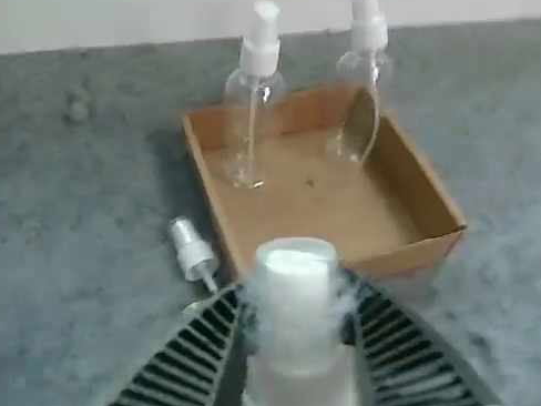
Does the spot at pixel column 151, row 250 appear closer to the camera than the spot at pixel column 82, row 403 in this picture?
(1) Yes (2) No
2
Would the spot at pixel column 73, row 216 be more than 50 cm from the camera in this shot?
(1) Yes (2) No
2
Compute the depth of the spot at pixel column 353, row 198 in camera coordinates.
(1) 191.2 cm (2) 90.5 cm (3) 20.3 cm (4) 42.9 cm
4
How far away from the viewer does the spot at pixel column 379, row 375 sit?
(1) 14.3 cm (2) 9.2 cm
2
Quick one: the spot at pixel column 536, row 224 nearer the lens than the spot at pixel column 24, row 81?
(1) Yes (2) No
1
